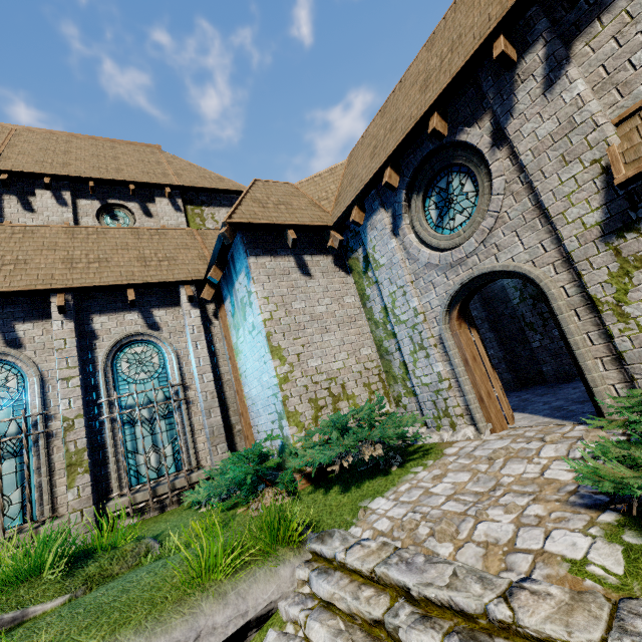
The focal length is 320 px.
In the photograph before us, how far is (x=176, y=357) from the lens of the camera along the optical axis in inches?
359

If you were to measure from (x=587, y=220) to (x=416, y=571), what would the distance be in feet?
15.9

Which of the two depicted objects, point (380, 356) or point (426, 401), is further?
point (380, 356)

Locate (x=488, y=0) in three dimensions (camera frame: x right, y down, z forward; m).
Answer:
(2.85, -5.48, 5.48)

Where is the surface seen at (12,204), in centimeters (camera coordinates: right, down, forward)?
(-1086, -412, 1130)

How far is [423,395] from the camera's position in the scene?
7.24m

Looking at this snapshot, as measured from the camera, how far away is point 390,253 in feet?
24.8

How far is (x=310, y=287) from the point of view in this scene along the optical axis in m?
8.50

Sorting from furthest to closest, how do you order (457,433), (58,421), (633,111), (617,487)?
(58,421)
(457,433)
(633,111)
(617,487)

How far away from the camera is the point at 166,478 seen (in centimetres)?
793

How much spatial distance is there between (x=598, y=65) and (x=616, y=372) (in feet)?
13.4

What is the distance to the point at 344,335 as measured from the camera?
847cm

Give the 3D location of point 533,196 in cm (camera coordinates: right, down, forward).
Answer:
(329, -194, 498)

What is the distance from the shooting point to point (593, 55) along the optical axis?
426cm

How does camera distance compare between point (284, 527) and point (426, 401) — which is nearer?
point (284, 527)

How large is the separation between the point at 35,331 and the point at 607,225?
11546 millimetres

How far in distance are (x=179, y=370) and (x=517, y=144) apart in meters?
9.11

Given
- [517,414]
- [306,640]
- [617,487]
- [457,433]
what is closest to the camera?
[617,487]

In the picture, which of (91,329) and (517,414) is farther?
(91,329)

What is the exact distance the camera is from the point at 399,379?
320 inches

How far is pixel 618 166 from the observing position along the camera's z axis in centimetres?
387

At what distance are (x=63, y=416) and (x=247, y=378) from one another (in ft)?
13.8

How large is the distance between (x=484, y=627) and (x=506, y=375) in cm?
993
